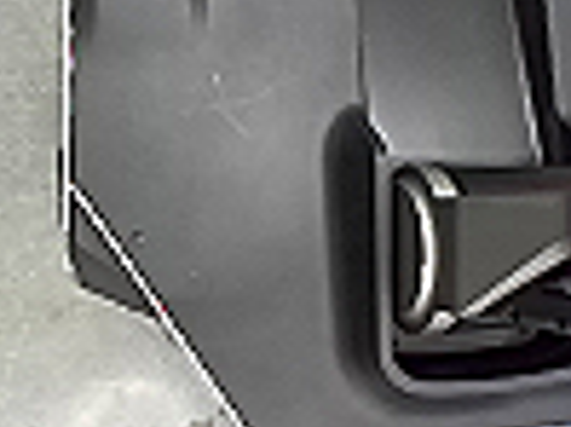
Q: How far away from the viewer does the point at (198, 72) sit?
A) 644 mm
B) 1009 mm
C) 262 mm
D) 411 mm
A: D
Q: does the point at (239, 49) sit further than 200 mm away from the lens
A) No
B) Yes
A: B
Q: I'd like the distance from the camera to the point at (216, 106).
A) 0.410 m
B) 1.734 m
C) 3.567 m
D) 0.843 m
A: A
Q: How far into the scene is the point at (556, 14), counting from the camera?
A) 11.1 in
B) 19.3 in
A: B
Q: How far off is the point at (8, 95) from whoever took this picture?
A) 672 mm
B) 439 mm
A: A
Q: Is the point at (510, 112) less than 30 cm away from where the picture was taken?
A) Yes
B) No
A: B
